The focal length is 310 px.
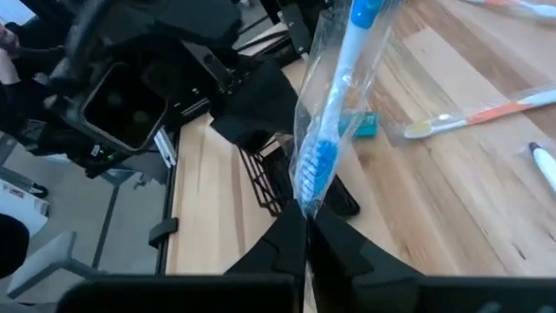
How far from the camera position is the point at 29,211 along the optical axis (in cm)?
247.9

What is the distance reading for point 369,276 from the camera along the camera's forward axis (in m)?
0.056

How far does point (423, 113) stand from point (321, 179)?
0.337 meters

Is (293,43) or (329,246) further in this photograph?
(293,43)

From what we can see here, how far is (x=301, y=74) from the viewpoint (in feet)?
1.829

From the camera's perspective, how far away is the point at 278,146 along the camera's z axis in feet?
1.555

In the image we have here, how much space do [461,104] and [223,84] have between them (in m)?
0.303

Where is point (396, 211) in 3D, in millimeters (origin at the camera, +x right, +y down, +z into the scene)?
(128, 59, 329)

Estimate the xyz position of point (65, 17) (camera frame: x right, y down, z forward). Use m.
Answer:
(-0.340, -0.223, 0.487)

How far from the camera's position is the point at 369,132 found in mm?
396

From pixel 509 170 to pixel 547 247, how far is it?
0.077 meters

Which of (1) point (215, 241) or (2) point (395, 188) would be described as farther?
(1) point (215, 241)

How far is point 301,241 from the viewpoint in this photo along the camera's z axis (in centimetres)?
7.3

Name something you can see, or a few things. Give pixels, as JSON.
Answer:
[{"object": "clear wrapper", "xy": [338, 94]}]

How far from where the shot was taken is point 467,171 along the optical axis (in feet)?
1.037

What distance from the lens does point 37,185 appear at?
2830 mm

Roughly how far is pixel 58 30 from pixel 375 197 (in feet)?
1.822

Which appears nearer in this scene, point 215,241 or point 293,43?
point 215,241
